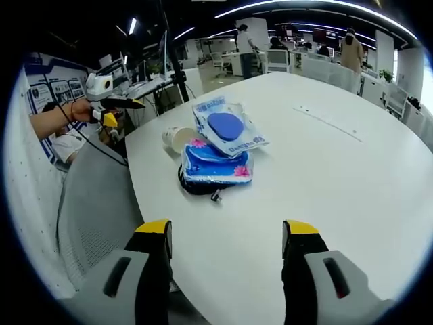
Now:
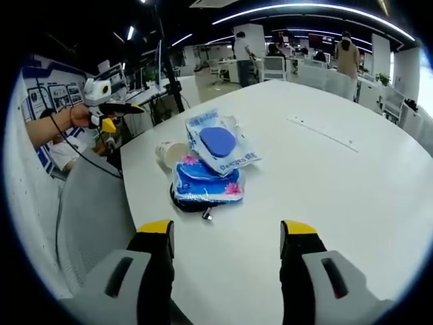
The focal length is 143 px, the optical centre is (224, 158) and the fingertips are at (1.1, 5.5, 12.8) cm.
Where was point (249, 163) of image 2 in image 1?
[257, 146]
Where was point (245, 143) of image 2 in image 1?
[253, 128]
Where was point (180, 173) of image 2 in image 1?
[190, 155]
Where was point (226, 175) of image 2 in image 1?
[235, 156]
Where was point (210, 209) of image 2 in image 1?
[219, 191]
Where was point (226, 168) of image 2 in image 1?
[235, 151]
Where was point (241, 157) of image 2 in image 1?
[250, 140]
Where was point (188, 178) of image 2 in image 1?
[197, 160]
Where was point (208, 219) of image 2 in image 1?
[216, 201]
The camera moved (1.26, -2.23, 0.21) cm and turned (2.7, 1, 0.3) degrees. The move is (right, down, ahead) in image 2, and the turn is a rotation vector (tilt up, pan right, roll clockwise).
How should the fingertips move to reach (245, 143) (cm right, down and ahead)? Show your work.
Match in image 1: (253, 128)
Lens distortion: small
Corrected for the turn = (253, 128) rotated by (-2.7, -1, -0.3) degrees = (250, 135)
Parallax in y = 135 − 143 = -8 px, too small to triangulate
Estimated depth ≈ 33.9 cm
Right of the camera ≈ 5.2 cm
Down from the camera ≈ -3.6 cm
Offset = (right, down, depth) − fingertips = (5.2, -3.6, 33.9) − (1.1, 5.5, 12.8) = (4.1, -9.1, 21.1) cm
Between the fingers? no
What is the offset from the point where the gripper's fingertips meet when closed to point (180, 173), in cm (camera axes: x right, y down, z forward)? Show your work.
Match in image 1: (190, 155)
Lens distortion: too large to triangulate
Estimated depth ≈ 26.6 cm
Right of the camera ≈ -8.4 cm
Down from the camera ≈ 3.0 cm
Offset = (right, down, depth) − fingertips = (-8.4, 3.0, 26.6) − (1.1, 5.5, 12.8) = (-9.5, -2.5, 13.8) cm
Between the fingers? no
